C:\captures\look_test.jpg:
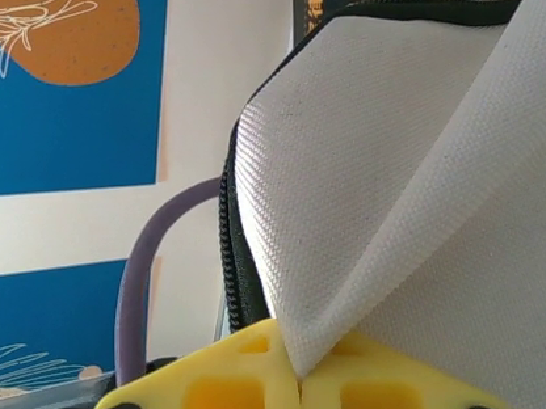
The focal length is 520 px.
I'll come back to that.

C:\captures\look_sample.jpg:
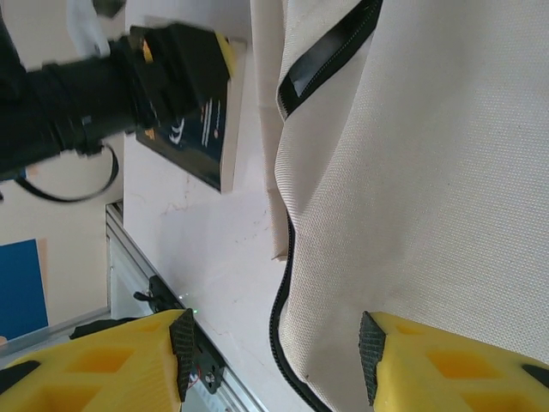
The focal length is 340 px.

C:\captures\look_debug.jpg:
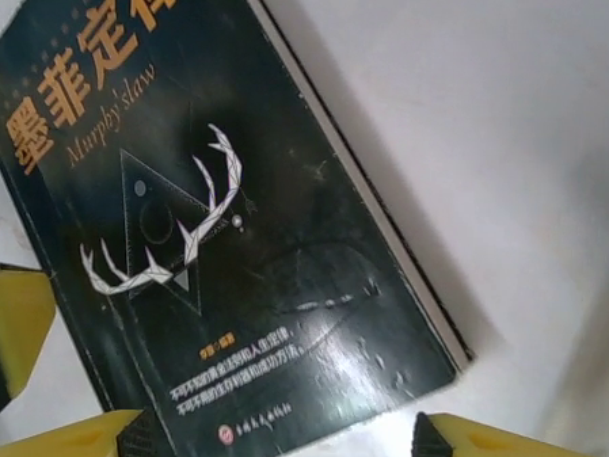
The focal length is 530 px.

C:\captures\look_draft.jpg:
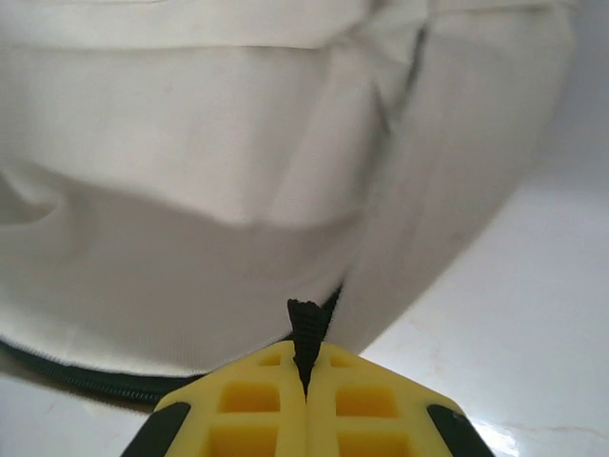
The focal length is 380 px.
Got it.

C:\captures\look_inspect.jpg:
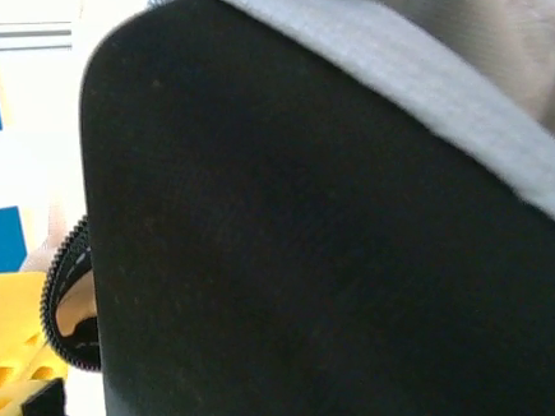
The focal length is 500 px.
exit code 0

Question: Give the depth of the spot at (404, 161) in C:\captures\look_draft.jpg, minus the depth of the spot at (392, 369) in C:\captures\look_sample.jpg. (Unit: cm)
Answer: 10.3cm

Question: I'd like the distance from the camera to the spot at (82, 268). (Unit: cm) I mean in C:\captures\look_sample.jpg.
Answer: about 70.1cm

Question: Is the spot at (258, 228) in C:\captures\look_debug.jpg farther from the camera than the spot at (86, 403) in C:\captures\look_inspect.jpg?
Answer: no

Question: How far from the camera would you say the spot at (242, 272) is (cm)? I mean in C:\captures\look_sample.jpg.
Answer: about 36.8cm

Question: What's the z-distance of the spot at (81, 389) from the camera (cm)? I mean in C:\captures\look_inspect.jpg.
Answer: about 65.3cm

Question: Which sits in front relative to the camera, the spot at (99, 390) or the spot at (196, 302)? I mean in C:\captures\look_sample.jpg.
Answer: the spot at (99, 390)

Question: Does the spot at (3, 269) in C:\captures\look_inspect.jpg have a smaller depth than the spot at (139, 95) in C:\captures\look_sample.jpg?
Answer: no

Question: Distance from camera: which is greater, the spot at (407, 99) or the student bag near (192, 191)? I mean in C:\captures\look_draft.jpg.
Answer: the student bag near (192, 191)

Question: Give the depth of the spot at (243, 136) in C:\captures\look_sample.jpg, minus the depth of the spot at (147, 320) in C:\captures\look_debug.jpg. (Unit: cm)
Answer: 12.9cm

